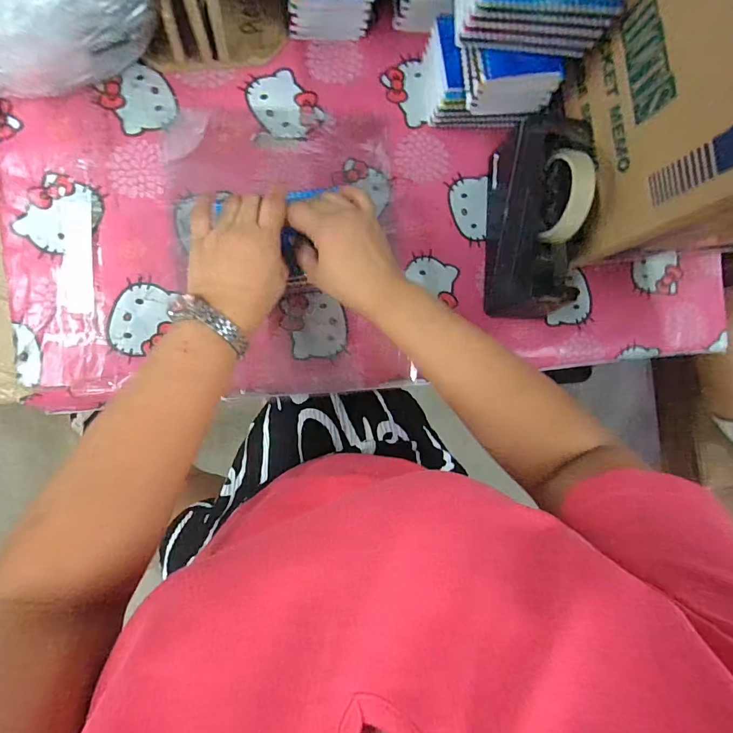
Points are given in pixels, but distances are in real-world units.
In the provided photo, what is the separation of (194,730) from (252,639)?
1.44 inches

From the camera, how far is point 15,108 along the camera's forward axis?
433mm

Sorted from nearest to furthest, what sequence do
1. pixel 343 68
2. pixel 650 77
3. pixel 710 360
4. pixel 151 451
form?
pixel 151 451 < pixel 650 77 < pixel 343 68 < pixel 710 360

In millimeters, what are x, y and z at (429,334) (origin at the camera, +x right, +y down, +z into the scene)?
(55, -28, 368)

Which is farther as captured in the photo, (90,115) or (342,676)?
(90,115)

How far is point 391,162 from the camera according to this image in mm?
502

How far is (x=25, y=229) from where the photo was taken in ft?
1.414

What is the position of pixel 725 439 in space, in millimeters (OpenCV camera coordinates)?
(819, 166, 954)

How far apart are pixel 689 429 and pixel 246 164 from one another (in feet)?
3.527

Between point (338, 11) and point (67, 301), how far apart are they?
1.403 feet

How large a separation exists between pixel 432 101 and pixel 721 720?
581mm

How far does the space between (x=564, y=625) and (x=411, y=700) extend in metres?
0.069

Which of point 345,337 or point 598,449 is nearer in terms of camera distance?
point 598,449

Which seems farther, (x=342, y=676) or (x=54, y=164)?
(x=54, y=164)

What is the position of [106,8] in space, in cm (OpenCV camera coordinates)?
(-22.3, -30.7, 35.8)

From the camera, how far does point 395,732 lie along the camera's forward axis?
0.528 ft

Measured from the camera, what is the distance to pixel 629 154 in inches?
15.99

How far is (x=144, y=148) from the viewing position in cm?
45.3

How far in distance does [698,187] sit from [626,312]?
0.225m

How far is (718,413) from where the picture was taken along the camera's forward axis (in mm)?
936

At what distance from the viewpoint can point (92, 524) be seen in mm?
260

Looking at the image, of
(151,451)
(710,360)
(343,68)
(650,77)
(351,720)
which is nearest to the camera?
(351,720)

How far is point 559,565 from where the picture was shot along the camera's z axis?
0.194 m
